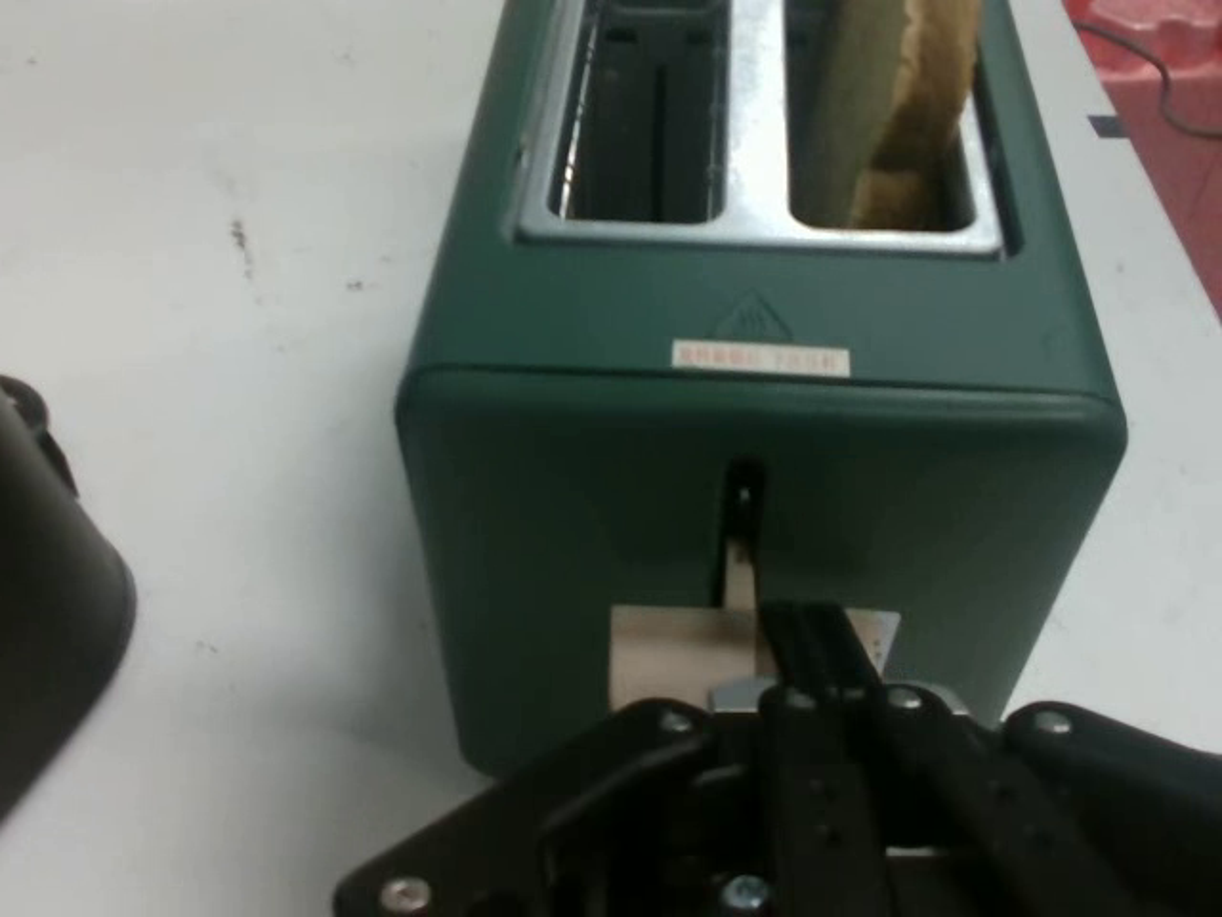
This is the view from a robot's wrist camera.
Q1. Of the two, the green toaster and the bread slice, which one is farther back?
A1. bread slice

